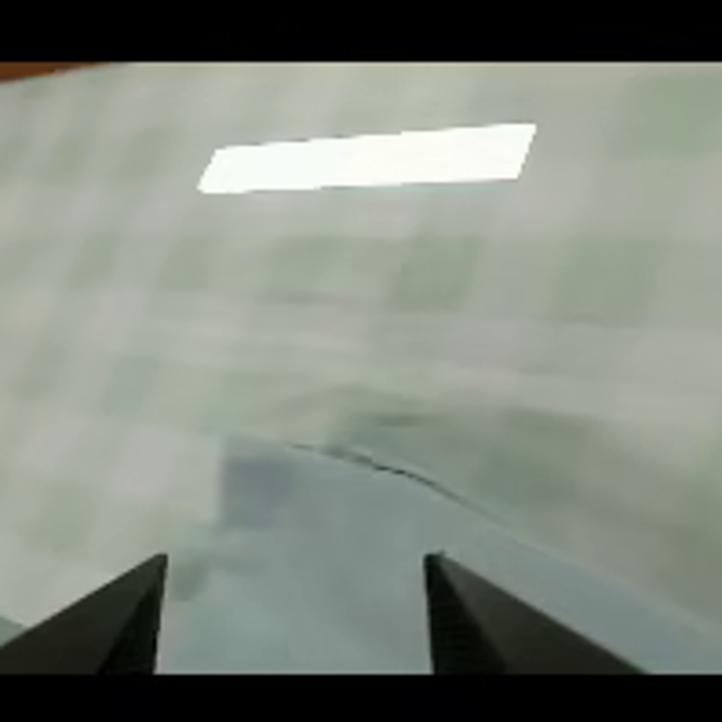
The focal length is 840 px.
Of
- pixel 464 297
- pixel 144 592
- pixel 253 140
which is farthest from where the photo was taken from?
pixel 253 140

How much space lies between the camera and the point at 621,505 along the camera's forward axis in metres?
0.29

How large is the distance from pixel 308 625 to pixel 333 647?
14mm

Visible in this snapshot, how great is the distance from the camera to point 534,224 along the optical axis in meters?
0.35

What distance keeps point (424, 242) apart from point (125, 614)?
251 mm

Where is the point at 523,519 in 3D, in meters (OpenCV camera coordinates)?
(0.058, 0.057, 0.305)

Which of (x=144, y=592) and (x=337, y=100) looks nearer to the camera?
(x=144, y=592)

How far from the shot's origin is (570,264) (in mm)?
336

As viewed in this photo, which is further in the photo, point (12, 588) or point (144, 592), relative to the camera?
point (12, 588)

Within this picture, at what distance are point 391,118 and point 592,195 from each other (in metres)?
0.11

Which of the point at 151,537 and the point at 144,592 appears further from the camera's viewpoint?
the point at 151,537

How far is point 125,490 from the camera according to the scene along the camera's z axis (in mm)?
392

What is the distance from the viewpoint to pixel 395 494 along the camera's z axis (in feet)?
1.07

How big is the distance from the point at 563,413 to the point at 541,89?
0.490 feet

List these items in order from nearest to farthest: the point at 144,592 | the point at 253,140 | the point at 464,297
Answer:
1. the point at 144,592
2. the point at 464,297
3. the point at 253,140

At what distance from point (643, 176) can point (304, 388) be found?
15.9cm

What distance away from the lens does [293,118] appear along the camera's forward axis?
0.44 m

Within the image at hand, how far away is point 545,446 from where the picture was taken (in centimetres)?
31.2

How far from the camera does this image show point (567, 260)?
1.109 feet

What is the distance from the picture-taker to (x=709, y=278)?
310 millimetres

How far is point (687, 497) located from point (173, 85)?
37.2 centimetres

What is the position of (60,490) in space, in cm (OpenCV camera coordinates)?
(-15.3, 6.6, 41.1)

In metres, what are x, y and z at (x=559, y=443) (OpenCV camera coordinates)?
(0.072, 0.030, 0.311)
